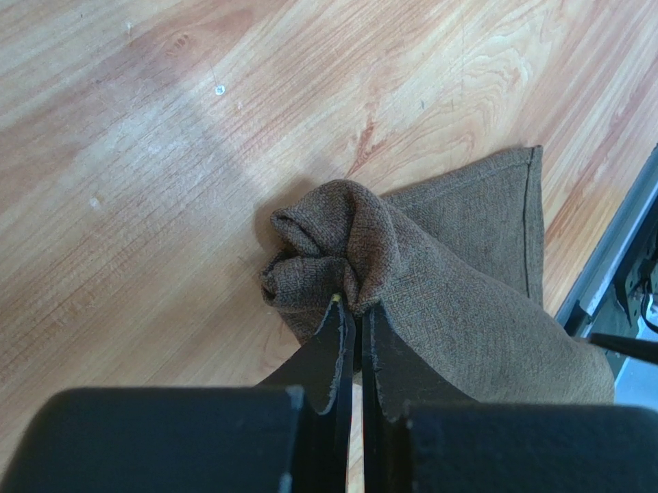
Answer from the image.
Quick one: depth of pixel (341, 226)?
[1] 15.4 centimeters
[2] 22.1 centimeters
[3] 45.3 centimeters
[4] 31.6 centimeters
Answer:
1
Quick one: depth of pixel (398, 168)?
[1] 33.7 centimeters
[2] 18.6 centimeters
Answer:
2
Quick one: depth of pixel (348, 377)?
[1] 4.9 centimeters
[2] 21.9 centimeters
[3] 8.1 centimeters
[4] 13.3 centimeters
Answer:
3
